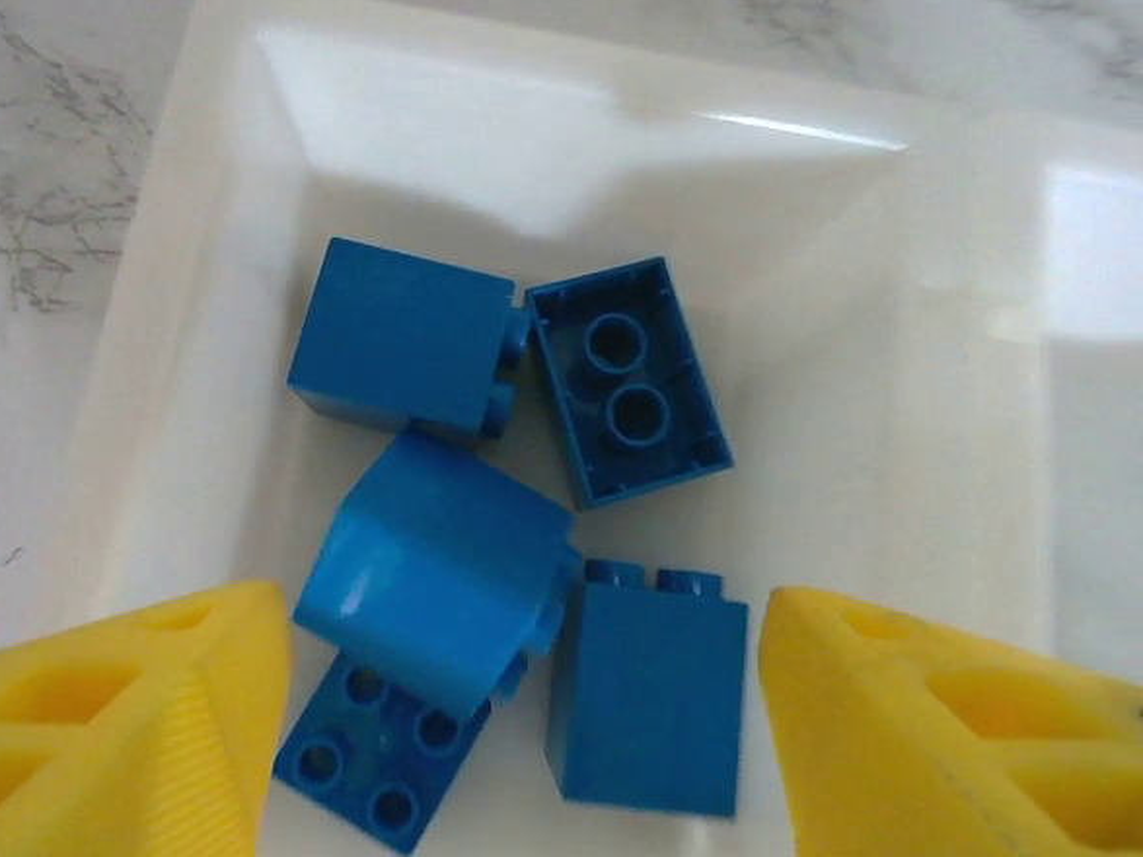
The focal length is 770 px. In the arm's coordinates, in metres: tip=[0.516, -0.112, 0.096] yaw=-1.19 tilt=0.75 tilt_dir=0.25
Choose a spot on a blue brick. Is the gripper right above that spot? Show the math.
Blue brick: pixel (374, 754)
Spot straight below the gripper: (502, 608)
Offset right in the picture ≈ -0.022 m
Offset up in the picture ≈ -0.028 m
Picture right, in the arm's axes = (cos(yaw), sin(yaw)) = (cos(-1.19), sin(-1.19)) = (0.372, -0.928)
Picture up, in the arm's axes = (-sin(yaw), cos(yaw)) = (0.928, 0.372)
Move = offset right * picture right + offset up * picture up = -0.022 * (0.372, -0.928) + (-0.028) * (0.928, 0.372) = (-0.034, 0.010) m
New position = tip + move = (0.516, -0.112) + (-0.034, 0.010) = (0.482, -0.102) m
Length of the move = sqrt((-0.034)^2 + 0.010^2) = 0.035 m
Lined up (within 0.02 m)? 0.035 >= 0.02, so no
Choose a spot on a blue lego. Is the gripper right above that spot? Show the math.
Blue lego: pixel (626, 384)
Spot straight below the gripper: (502, 608)
Offset right in the picture ≈ 0.028 m
Offset up in the picture ≈ 0.045 m
Picture right, in the arm's axes = (cos(yaw), sin(yaw)) = (cos(-1.19), sin(-1.19)) = (0.372, -0.928)
Picture up, in the arm's axes = (-sin(yaw), cos(yaw)) = (0.928, 0.372)
Move = offset right * picture right + offset up * picture up = 0.028 * (0.372, -0.928) + 0.045 * (0.928, 0.372) = (0.052, -0.009) m
New position = tip + move = (0.516, -0.112) + (0.052, -0.009) = (0.568, -0.121) m
Length of the move = sqrt(0.052^2 + (-0.009)^2) = 0.053 m
Lined up (within 0.02 m)? 0.053 >= 0.02, so no
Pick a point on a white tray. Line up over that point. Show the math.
White tray: pixel (846, 234)
Spot straight below the gripper: (502, 608)
Offset right in the picture ≈ 0.056 m
Offset up in the picture ≈ 0.063 m
Picture right, in the arm's axes = (cos(yaw), sin(yaw)) = (cos(-1.19), sin(-1.19)) = (0.372, -0.928)
Picture up, in the arm's axes = (-sin(yaw), cos(yaw)) = (0.928, 0.372)
Move = offset right * picture right + offset up * picture up = 0.056 * (0.372, -0.928) + 0.063 * (0.928, 0.372) = (0.079, -0.029) m
New position = tip + move = (0.516, -0.112) + (0.079, -0.029) = (0.595, -0.141) m
Length of the move = sqrt(0.079^2 + (-0.029)^2) = 0.084 m
Already lined up (within 0.02 m)? 0.084 >= 0.02, so no
